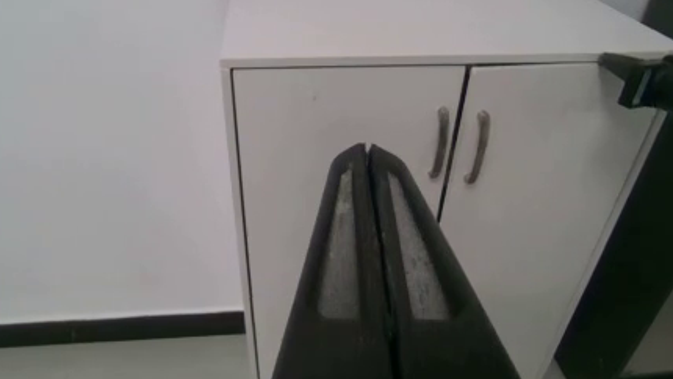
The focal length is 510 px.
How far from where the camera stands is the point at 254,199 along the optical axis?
21.77 inches

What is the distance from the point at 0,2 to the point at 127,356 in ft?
2.27

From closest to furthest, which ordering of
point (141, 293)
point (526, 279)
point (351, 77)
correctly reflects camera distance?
point (351, 77)
point (526, 279)
point (141, 293)

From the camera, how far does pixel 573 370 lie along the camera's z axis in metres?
0.99

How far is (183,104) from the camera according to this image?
0.76 meters

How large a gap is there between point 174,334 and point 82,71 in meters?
0.57

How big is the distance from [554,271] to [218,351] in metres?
0.67

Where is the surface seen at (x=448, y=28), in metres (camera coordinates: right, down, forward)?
(0.120, -0.173, 0.551)

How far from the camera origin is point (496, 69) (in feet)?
1.67

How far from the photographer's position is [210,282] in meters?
0.98

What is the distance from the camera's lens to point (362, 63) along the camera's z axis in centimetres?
48.3

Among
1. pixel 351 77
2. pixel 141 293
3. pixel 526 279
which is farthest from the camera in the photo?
pixel 141 293

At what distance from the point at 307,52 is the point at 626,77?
0.958 feet

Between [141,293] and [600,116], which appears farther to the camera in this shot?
[141,293]

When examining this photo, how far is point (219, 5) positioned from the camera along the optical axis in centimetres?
68.2

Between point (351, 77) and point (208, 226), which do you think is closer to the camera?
point (351, 77)

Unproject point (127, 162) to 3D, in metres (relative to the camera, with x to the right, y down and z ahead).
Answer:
(-0.333, -0.044, 0.804)

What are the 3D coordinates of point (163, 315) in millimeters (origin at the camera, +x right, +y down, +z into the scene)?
(-346, 251, 1013)

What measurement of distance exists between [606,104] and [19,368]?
1107mm

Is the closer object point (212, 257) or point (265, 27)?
point (265, 27)

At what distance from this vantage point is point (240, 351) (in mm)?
1036

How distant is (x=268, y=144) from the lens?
51.4 cm

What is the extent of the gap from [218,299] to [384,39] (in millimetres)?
684
